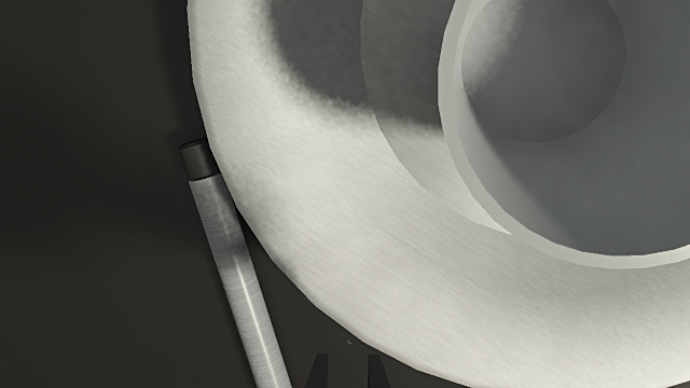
**the move, not forward, that aims the claw at the marker (mm)? Roughly is fine. Format: JSON Use signs: + is right and down.**
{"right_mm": -40, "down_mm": -10}

**is the plate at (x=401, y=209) on the gripper's right side
Format: JSON**
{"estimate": true}

**what sideways move puts the gripper in line with the cup (mm)? Roughly is fine. Format: JSON Positive means right.**
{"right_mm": 73}

**Shift the hand to face the surface at (x=83, y=221): how much over and up or down (mm)? Roughly is fine. Format: JSON Positive means right and down.**
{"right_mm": -97, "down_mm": -21}

**Would the cup remain out ahead of the end effector after it moves 24 mm forward? Format: JSON**
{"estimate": true}

**Determine if the end effector, advanced 20 mm along its pointing direction, would still be short of the plate. Format: JSON**
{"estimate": true}

**Where does the surface at (x=428, y=32) sit relative to the end effector, in its frame, along all three axes (mm)? Roughly is fine. Format: JSON Use signs: + is right and down and forward.**
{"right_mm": 25, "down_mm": -87, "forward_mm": 56}

